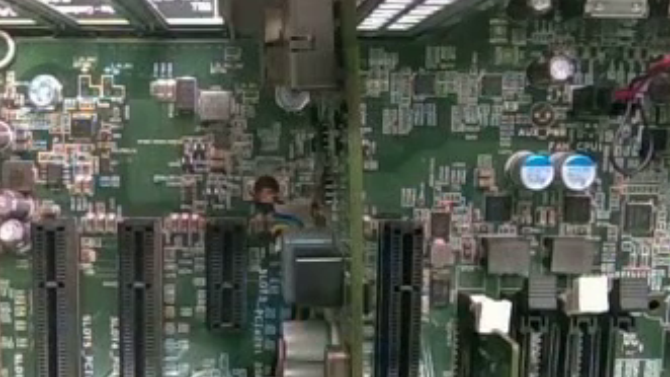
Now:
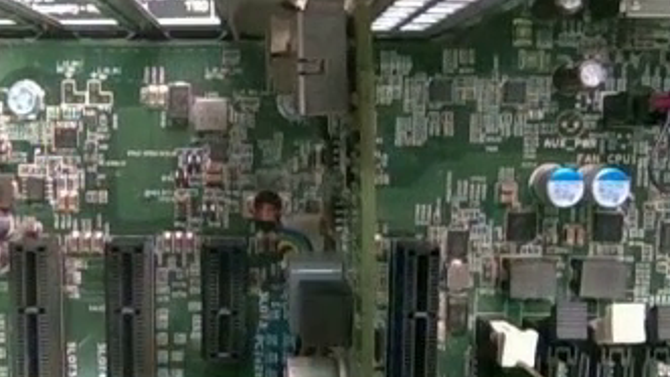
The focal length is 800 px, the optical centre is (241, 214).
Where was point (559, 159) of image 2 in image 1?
[532, 146]
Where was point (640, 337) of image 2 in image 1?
[604, 307]
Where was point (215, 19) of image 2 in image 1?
[218, 18]
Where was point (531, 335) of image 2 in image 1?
[505, 304]
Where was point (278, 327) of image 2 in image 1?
[276, 301]
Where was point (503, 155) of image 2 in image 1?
[481, 142]
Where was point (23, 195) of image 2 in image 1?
[42, 180]
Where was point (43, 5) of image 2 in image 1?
[61, 5]
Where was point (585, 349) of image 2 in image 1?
[556, 319]
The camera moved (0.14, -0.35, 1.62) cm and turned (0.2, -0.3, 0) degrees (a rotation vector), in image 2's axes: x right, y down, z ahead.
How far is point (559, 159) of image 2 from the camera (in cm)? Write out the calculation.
In image 1: (532, 146)
Lens distortion: small
Without the rotation = (532, 146) rotated by (-0.2, 0.3, 0) degrees = (537, 149)
Shift in x = 537 - 559 = -22 px
Pixels from centre = 537 - 241 = 296 px
Depth = (focal length * move right - pixels from centre * move ahead) / shift = (800 * 0.14 - 296 * 1.62) / (-22) = (112 - 479.52) / (-22) = -367.52 / (-22) = 16.7 cm
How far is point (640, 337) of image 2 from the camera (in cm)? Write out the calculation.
In image 1: (604, 307)
Lens distortion: small
Without the rotation = (604, 307) rotated by (-0.2, 0.3, 0) degrees = (609, 310)
Shift in x = 609 - 640 = -31 px
Pixels from centre = 609 - 241 = 368 px
Depth = (focal length * move right - pixels from centre * move ahead) / shift = (800 * 0.14 - 368 * 1.62) / (-31) = (112 - 596.16) / (-31) = -484.16 / (-31) = 15.6 cm
